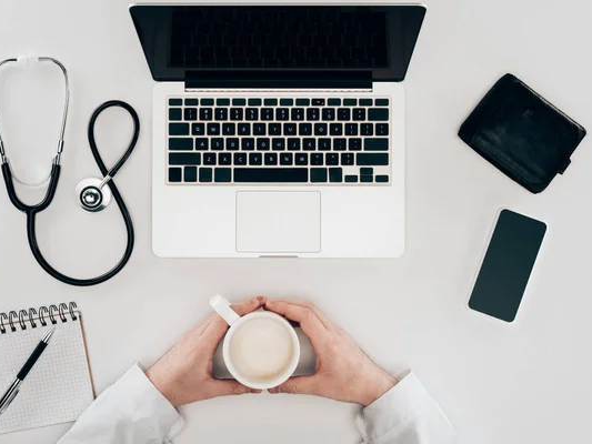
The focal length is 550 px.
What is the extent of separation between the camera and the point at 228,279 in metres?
0.95

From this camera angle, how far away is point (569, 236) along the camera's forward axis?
963 millimetres

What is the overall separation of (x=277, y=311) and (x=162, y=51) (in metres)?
0.46

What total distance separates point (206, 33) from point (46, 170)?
368 mm

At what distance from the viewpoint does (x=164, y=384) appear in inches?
36.1

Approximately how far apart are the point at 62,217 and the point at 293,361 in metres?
0.47

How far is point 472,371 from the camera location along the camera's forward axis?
0.96 m

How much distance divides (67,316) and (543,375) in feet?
2.73

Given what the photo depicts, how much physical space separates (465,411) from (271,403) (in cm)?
34

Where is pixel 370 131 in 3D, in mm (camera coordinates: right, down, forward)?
(125, -153, 926)

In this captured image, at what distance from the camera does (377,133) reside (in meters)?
0.93

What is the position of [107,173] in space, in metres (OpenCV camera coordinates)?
(-0.33, -0.08, 0.93)

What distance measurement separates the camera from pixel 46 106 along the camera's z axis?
943 millimetres

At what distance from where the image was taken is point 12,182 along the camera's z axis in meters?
0.93

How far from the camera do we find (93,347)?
3.09 ft

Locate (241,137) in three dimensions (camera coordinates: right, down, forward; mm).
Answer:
(-92, -143, 918)

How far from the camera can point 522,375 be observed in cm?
96

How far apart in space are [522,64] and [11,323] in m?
0.99
